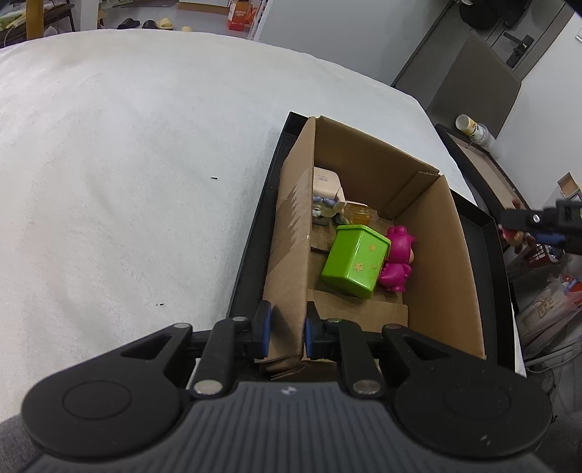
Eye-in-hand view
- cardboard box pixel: (440,251)
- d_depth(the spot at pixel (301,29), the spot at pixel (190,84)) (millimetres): 829
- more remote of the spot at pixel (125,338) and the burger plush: burger plush not visible
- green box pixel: (355,260)
